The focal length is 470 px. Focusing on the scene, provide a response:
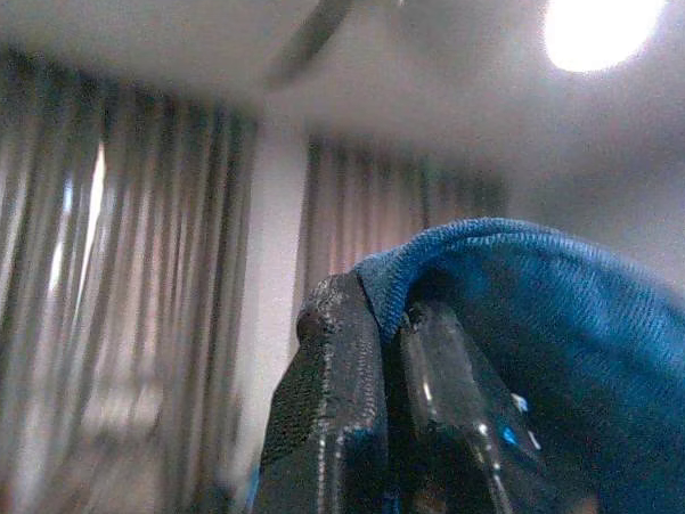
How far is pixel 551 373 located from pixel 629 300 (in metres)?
0.02

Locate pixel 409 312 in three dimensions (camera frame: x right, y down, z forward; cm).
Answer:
(1.2, 1.0, 8.1)

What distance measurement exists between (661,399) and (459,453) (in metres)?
0.05

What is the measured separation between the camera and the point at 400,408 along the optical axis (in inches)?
2.69

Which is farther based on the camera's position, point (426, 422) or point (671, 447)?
point (671, 447)

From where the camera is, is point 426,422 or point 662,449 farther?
point 662,449

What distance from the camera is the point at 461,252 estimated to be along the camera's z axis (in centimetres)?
8.9

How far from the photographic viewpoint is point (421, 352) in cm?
7.0

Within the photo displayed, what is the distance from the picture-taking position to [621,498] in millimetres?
89

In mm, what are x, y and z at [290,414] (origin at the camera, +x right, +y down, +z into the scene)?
(-7, 22, 63)

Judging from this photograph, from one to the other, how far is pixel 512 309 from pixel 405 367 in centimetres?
3.3

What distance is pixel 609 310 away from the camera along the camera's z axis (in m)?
0.09

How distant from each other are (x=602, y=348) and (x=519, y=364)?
0.02m

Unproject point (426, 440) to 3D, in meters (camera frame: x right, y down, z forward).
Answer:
(0.011, 0.024, 0.059)

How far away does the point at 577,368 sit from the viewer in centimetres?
9.0

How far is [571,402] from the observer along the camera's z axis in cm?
9.2

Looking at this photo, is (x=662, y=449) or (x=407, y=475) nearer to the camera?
(x=407, y=475)

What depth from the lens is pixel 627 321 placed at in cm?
8.7

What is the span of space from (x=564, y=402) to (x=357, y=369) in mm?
52

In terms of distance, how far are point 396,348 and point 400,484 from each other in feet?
0.07

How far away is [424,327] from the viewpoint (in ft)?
0.25
